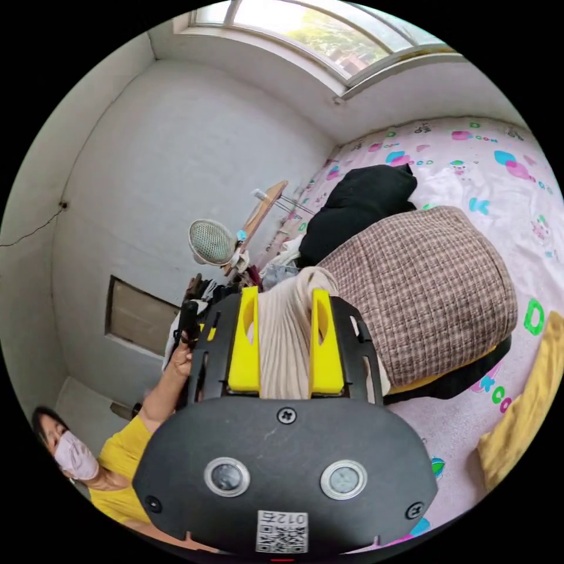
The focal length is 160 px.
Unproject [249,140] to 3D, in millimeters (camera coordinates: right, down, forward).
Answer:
(-343, -1544, 1309)

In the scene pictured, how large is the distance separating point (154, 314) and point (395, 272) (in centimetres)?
247.3

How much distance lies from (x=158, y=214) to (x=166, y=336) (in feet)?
5.403

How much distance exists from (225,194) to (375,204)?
148.3cm

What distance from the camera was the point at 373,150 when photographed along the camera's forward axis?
1.030 metres

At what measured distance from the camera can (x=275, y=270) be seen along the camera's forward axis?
1070 millimetres

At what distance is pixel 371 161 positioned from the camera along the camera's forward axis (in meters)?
1.011

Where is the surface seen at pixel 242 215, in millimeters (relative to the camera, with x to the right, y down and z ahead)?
(-427, -787, 1675)

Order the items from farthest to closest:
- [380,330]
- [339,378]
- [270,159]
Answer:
[270,159] → [380,330] → [339,378]

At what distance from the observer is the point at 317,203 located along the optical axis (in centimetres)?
143.2

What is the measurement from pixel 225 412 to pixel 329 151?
2.476 meters

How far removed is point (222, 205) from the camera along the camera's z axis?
154.4cm

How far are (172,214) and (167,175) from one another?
0.420 metres

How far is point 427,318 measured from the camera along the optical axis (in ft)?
0.521

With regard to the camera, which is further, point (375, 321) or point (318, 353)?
point (375, 321)

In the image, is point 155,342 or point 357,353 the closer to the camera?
point 357,353

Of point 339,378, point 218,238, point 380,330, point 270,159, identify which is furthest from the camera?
point 270,159

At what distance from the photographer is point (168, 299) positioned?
1.741m

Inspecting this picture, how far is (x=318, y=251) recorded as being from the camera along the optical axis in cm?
78.1

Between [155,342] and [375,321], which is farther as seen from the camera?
[155,342]

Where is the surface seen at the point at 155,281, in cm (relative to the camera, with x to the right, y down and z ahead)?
(-147.5, -6.5, 158.7)

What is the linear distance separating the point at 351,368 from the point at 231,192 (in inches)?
73.43

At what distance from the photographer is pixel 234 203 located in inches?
62.20
